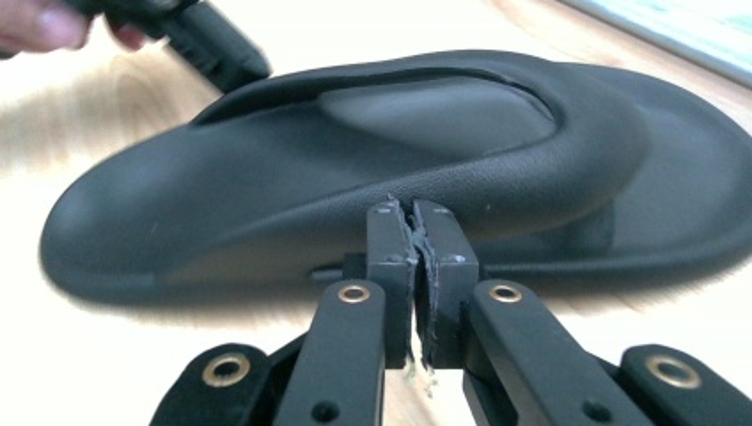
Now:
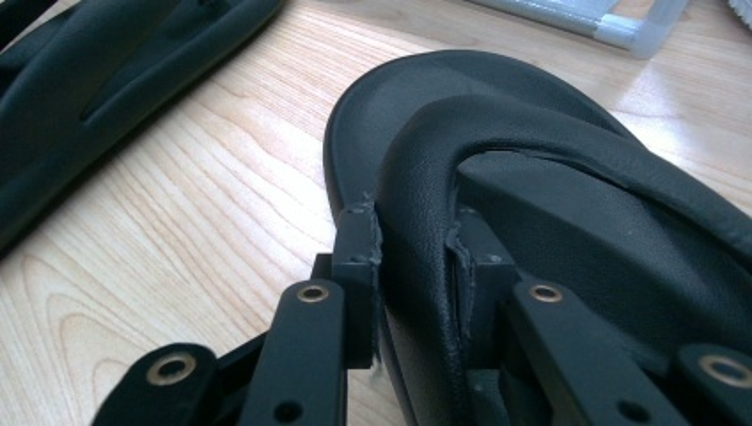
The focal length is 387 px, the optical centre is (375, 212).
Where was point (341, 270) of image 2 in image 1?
on the gripper
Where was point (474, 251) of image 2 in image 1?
on the gripper
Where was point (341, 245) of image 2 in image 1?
on the gripper
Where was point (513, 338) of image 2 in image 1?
on the gripper
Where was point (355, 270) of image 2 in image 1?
on the gripper
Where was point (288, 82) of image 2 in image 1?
[723, 311]
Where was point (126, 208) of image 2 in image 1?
out of view
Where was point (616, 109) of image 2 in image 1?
out of view
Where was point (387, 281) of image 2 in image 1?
moved
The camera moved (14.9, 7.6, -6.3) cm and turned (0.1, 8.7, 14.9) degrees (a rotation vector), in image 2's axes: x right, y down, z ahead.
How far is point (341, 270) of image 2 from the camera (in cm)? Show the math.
In image 1: it moves with the camera, so can't triangulate
Depth by eye ≈ 7.5 cm
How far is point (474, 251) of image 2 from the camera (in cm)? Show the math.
In image 1: it moves with the camera, so can't triangulate
Depth by eye ≈ 7.8 cm
